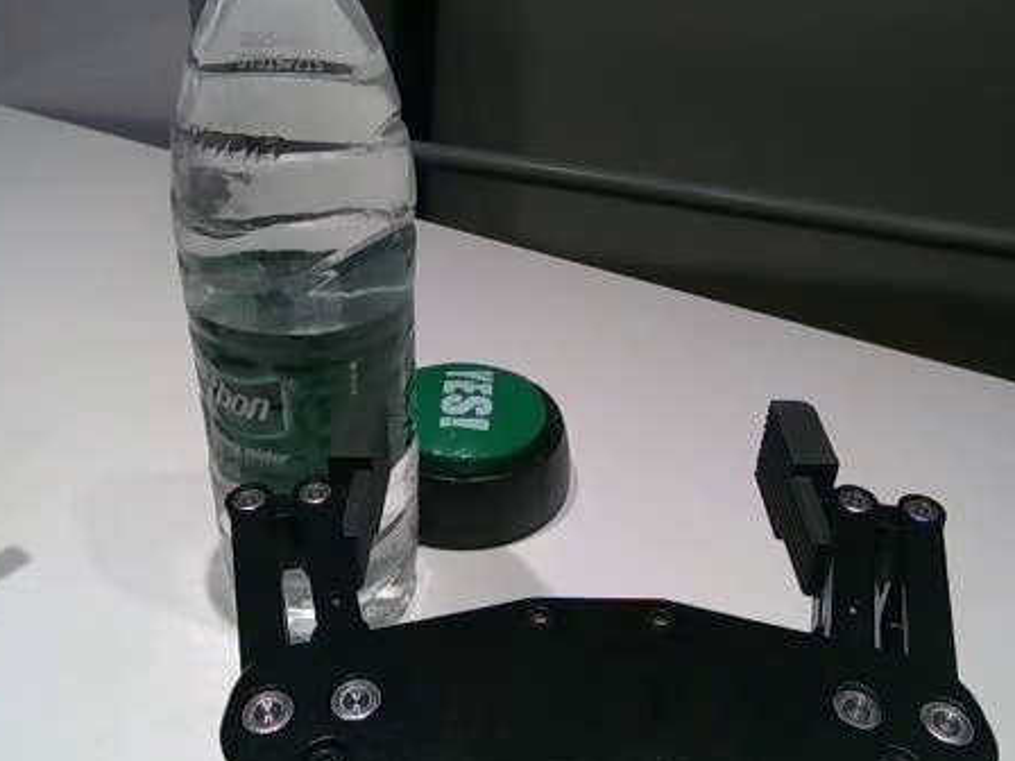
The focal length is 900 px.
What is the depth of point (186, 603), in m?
0.28
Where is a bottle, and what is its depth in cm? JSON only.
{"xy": [293, 189], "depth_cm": 19.1}
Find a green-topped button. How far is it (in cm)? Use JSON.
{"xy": [490, 426], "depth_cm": 30.7}
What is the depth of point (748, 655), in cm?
10.7
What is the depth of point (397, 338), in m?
0.23
